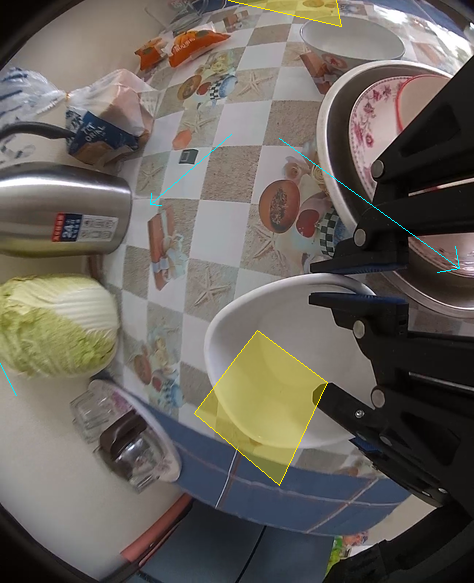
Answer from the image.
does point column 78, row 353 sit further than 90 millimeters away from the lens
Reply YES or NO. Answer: YES
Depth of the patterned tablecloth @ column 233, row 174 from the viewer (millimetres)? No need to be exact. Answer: 217
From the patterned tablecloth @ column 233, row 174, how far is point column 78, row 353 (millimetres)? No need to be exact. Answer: 283
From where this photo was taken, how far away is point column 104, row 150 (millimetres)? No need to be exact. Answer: 220
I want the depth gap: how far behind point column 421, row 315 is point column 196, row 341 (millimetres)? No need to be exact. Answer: 83
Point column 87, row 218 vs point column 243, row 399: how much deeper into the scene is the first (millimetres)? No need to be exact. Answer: 69
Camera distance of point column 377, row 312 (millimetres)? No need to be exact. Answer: 73
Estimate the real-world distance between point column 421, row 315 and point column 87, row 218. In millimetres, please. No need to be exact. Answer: 389
